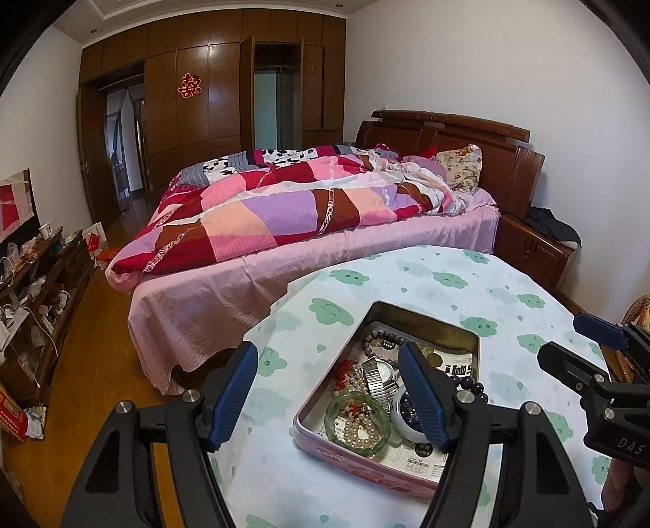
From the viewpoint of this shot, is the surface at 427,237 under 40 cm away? no
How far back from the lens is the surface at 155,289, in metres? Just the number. 0.631
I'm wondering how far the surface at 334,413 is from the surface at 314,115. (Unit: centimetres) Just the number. 342.1
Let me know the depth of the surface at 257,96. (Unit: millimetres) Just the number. 3117
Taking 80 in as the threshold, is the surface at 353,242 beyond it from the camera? no
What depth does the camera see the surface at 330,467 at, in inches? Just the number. 6.6
